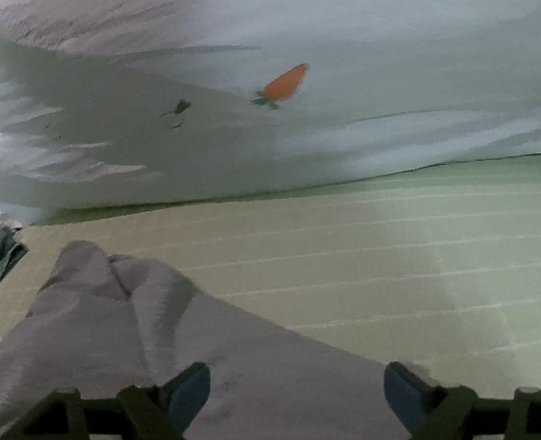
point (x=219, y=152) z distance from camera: 45.0cm.
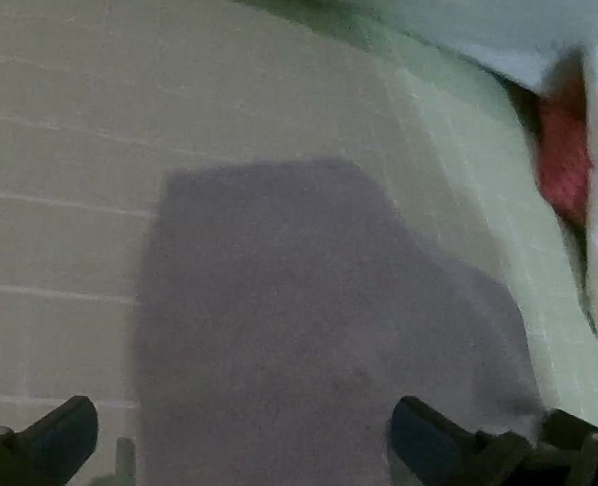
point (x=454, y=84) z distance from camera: 51.2cm.
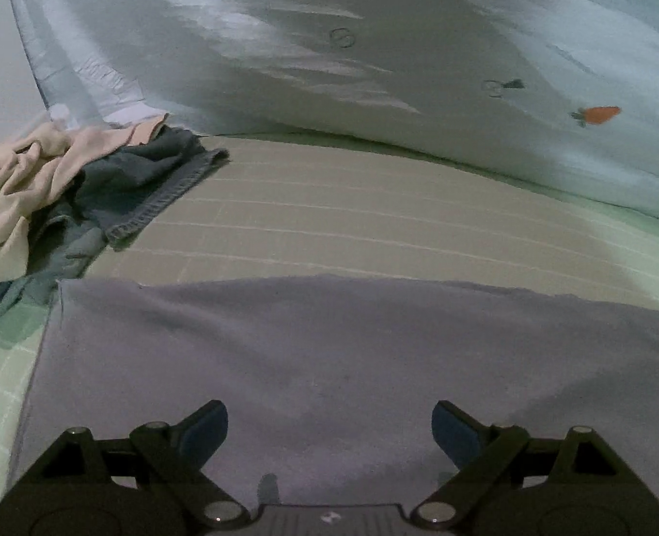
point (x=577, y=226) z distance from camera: 39.9cm.
